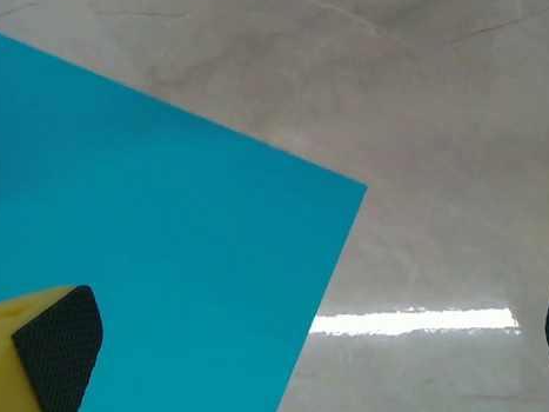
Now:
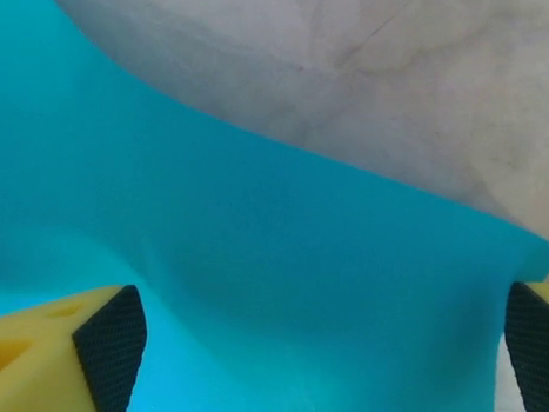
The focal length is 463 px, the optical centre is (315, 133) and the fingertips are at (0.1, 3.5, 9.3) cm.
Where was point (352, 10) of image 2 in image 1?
[150, 41]
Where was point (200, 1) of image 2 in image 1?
[56, 41]
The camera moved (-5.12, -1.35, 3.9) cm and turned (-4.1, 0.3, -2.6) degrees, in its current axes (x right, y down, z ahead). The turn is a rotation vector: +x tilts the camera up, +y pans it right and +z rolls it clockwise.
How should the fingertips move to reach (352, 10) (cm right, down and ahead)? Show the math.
Match in image 1: (150, 41)
Lens distortion: small
With the camera's turn undone = (150, 41) rotated by (4.1, -0.3, 2.6) degrees = (150, -2)
Disparity in x = 150 - 352 = -202 px
Pixels from centre = 150 - 315 = -165 px
Depth = (focal length * move right - pixels from centre * move ahead) / disparity = (463 * (-5.12) - (-165) * 3.9) / (-202) = (-2370.56 - (-643.5)) / (-202) = -1727.06 / (-202) = 8.5 cm
Right of the camera = (x - centre x) * depth / focal length = (352 - 315) * 8.5 / 463 = 0.7 cm
Down from the camera = (y - centre y) * depth / focal length = (10 - 133) * 8.5 / 463 = -2.3 cm
Offset = (right, down, depth) - fingertips = (0.7, -2.3, 8.5) - (0.1, 3.5, 9.3) = (0.6, -5.8, -0.8) cm
Between the fingers? no
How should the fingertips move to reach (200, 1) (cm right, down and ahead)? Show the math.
Match in image 1: (56, 41)
Lens distortion: small
With the camera's turn undone = (56, 41) rotated by (4.1, -0.3, 2.6) degrees = (53, -6)
Disparity in x = 53 - 200 = -147 px
Pixels from centre = 53 - 315 = -262 px
Depth = (focal length * move right - pixels from centre * move ahead) / disparity = (463 * (-5.12) - (-262) * 3.9) / (-147) = (-2370.56 - (-1021.8)) / (-147) = -1348.76 / (-147) = 9.2 cm
Right of the camera = (x - centre x) * depth / focal length = (200 - 315) * 9.2 / 463 = -2.3 cm
Down from the camera = (y - centre y) * depth / focal length = (1 - 133) * 9.2 / 463 = -2.6 cm
Offset = (right, down, depth) - fingertips = (-2.3, -2.6, 9.2) - (0.1, 3.5, 9.3) = (-2.4, -6.1, -0.1) cm
Between the fingers? no
